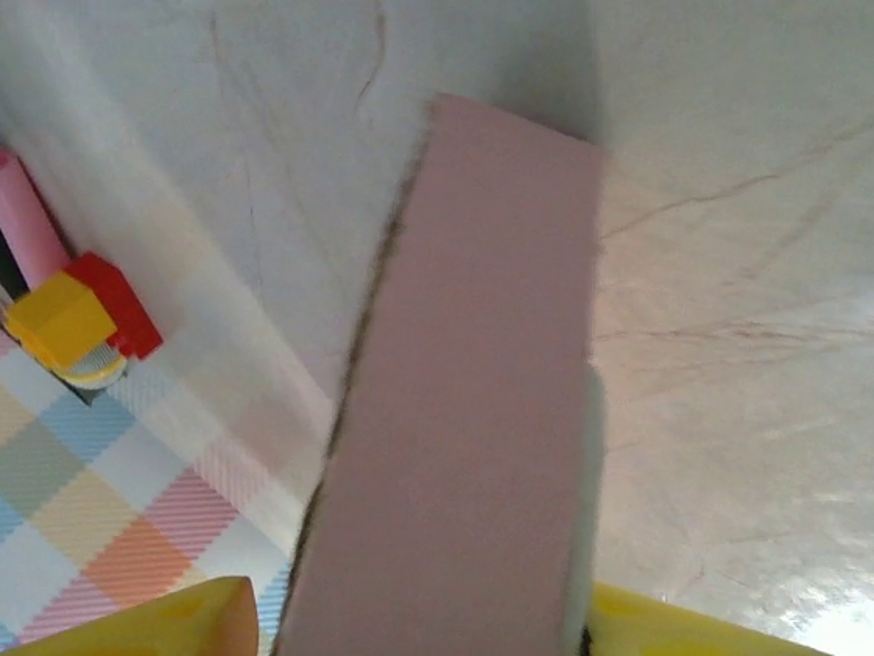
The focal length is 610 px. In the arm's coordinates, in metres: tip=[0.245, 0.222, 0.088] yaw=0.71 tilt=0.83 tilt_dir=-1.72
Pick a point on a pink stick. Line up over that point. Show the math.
Pink stick: pixel (17, 211)
Where the gripper would land: (631, 304)
Gap right in the image: about -0.307 m
Gap up in the image: about -0.117 m, after correcting for the viewing angle (in raw pixels, the point is above the landing spot)
Image right, in the arm's axes = (cos(yaw), sin(yaw)) = (cos(0.71), sin(0.71)) = (0.758, 0.652)
Image up, in the arm's axes = (-sin(yaw), cos(yaw)) = (-0.652, 0.758)
Move = gap right * image right + gap up * image up = -0.307 * (0.758, 0.652) + (-0.117) * (-0.652, 0.758) = (-0.156, -0.289) m
Target = tip + move = (0.245, 0.222) + (-0.156, -0.289) = (0.089, -0.067) m
Distance to move = sqrt((-0.156)^2 + (-0.289)^2) = 0.328 m
Lined up to begin with (within 0.02 m)? 0.328 >= 0.02, so no
